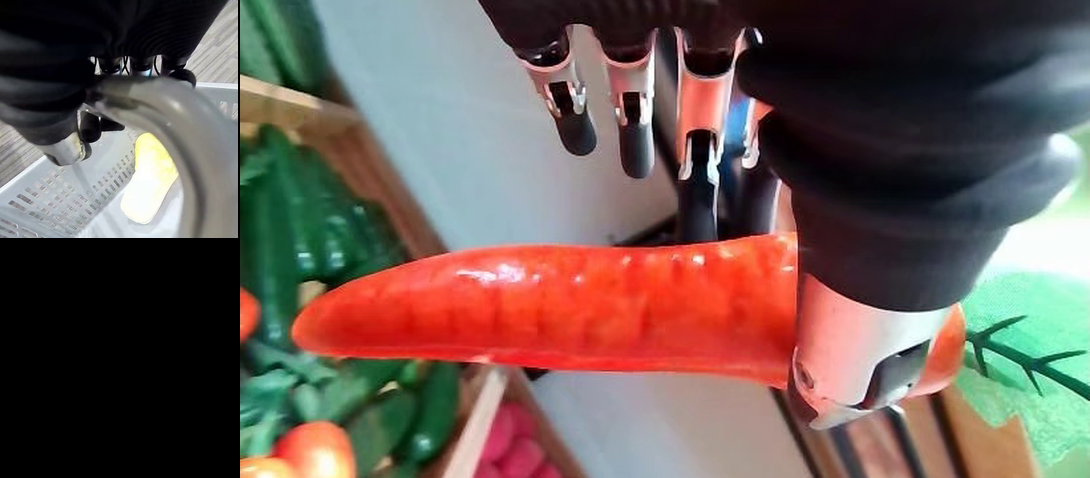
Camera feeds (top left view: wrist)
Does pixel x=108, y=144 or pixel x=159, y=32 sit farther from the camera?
pixel x=108, y=144
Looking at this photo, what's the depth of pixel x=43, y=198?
~23.8 centimetres
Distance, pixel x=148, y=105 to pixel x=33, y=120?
~5.1 centimetres
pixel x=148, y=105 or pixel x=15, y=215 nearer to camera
pixel x=148, y=105
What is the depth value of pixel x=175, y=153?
~6.4 centimetres
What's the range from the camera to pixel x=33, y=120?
~6.3 centimetres
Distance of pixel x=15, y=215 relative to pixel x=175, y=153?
~27.5 centimetres
